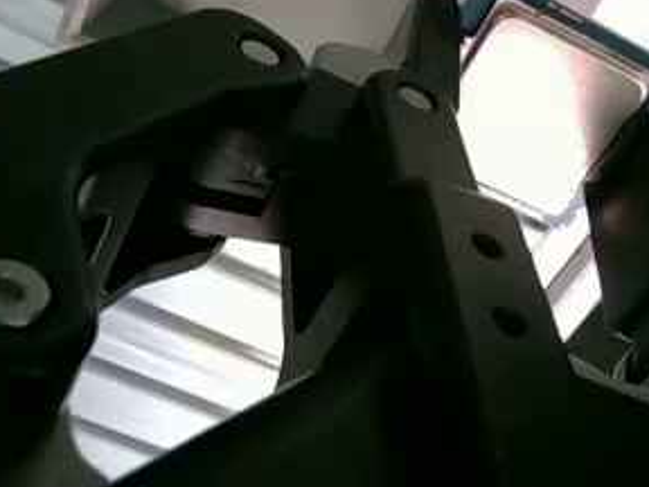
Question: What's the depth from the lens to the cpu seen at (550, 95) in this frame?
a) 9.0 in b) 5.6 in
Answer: b

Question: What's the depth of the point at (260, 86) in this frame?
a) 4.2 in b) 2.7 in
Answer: a

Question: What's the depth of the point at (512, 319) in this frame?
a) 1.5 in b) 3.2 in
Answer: b

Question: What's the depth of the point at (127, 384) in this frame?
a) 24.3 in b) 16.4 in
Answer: b

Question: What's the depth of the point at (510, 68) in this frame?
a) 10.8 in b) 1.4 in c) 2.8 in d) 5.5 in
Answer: d

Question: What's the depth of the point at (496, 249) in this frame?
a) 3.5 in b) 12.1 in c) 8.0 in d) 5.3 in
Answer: a

